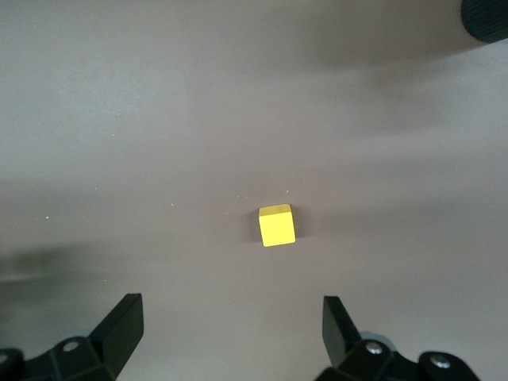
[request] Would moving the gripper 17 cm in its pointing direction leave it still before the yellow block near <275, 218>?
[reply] yes
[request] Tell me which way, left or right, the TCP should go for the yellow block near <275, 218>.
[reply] Right.
